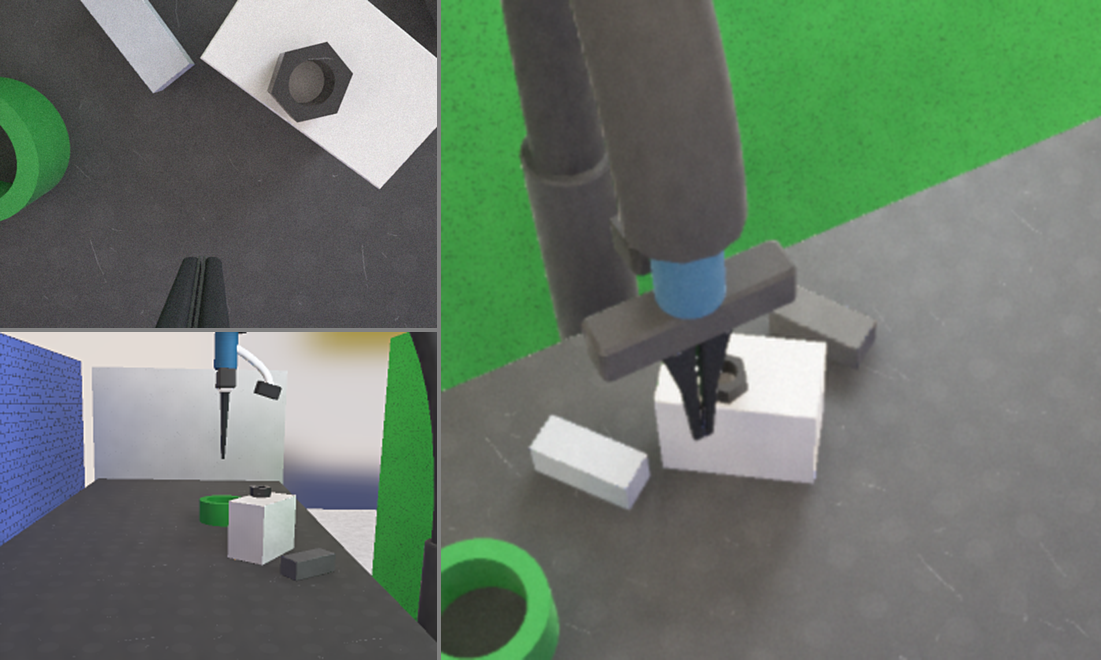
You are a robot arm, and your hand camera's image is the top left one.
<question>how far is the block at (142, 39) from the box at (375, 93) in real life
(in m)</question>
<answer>0.15m.</answer>
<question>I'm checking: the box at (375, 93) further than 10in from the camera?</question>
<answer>No.</answer>
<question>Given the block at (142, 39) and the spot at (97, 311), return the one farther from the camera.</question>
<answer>The spot at (97, 311).</answer>
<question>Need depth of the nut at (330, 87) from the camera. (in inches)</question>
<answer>6in.</answer>
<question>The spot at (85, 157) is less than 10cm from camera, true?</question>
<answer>No.</answer>
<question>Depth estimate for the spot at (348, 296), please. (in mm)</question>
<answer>311mm.</answer>
